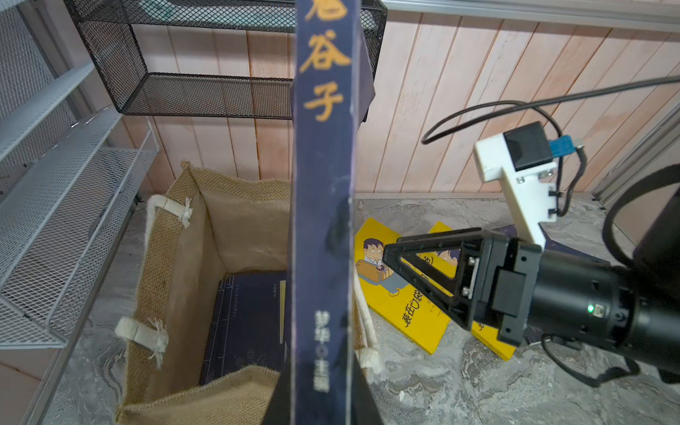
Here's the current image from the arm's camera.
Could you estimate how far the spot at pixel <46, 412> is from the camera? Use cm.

34.0 centimetres, roughly.

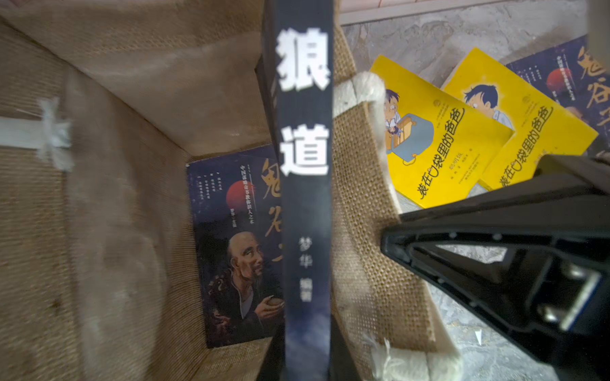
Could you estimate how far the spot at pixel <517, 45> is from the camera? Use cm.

38.3 centimetres, roughly.

